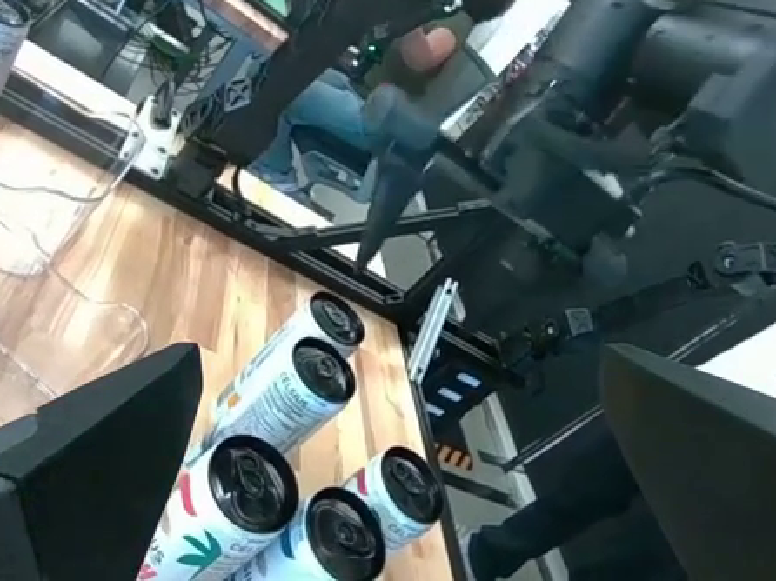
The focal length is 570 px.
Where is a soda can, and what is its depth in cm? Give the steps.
Pixel: (397, 486)
Edge pixels: (375, 458), (425, 532)
Size in pixels = √((425 − 375)² + (532 − 458)²) = 89 px
Actual size ≈ 5.4 cm
Depth = focal length × actual size / size in pixels = 570 × 5.4 / 89 = 34.6 cm
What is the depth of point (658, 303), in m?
0.79
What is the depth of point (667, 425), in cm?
8.7
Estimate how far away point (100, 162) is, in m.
0.64
